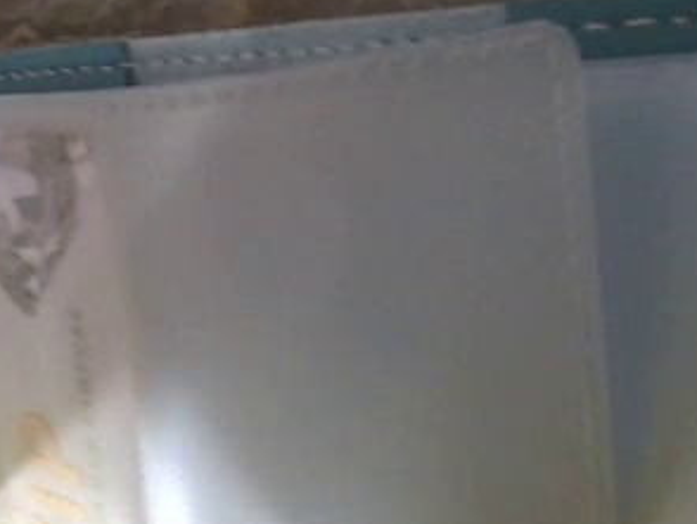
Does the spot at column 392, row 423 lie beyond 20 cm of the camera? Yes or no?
No
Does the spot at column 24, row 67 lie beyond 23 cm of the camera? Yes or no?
No
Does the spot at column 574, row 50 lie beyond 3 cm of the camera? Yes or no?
Yes
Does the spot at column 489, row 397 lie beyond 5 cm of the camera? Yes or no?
Yes
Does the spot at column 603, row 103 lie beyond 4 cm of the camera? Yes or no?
Yes
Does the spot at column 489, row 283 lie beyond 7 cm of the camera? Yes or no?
Yes
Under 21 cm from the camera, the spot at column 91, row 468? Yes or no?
Yes
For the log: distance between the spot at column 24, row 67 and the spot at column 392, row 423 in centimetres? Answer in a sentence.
I get 6.8 cm.
